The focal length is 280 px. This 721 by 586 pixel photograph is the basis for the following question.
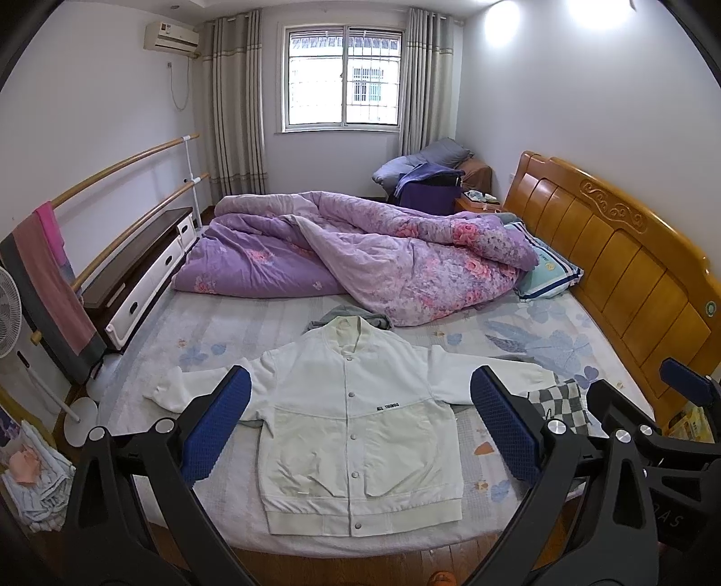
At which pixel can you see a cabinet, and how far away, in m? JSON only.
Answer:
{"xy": [134, 280], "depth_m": 1.414}

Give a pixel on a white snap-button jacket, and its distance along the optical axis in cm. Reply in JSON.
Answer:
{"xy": [355, 419], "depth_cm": 66.3}

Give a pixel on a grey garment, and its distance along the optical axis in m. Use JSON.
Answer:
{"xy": [355, 315], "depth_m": 0.967}

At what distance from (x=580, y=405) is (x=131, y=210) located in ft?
9.92

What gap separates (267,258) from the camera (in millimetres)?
1139

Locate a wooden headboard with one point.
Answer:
(631, 270)

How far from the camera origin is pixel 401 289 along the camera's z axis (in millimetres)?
1007

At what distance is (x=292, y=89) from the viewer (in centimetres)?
253.5

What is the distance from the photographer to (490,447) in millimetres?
594

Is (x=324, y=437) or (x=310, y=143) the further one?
(x=310, y=143)

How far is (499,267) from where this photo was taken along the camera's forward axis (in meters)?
1.04

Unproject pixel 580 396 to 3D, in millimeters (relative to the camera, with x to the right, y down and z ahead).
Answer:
(654, 313, 587)

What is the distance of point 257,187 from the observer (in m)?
3.02

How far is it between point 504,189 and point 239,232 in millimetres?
2004

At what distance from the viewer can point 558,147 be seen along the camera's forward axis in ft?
3.98

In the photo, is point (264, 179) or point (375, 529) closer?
point (375, 529)

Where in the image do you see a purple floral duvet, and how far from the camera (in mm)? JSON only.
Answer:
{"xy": [360, 257], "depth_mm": 1057}

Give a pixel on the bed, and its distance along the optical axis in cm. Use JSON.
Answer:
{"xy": [235, 325], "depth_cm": 92.5}

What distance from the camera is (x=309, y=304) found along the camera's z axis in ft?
3.39

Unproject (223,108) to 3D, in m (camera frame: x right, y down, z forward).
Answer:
(-1.609, -2.147, 2.397)

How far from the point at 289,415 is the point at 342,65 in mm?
3376

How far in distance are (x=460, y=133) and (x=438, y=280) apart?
2.55m

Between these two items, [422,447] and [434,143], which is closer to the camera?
[422,447]
